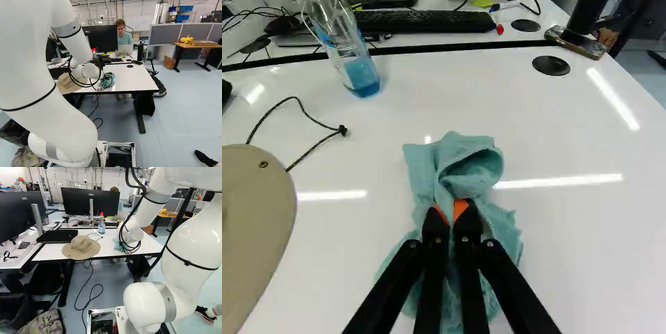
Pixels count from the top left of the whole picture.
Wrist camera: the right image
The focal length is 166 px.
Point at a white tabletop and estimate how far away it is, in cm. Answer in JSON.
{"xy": [597, 230], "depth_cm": 21.1}
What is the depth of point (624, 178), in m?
0.249
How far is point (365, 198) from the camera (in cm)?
23.3
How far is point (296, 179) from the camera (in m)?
0.246
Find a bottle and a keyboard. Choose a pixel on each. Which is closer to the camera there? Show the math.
Bottle: pixel (358, 65), depth ≈ 29.8 cm
Keyboard: pixel (430, 22), depth ≈ 46.4 cm
Comparison: 29.8 < 46.4
Closer: bottle
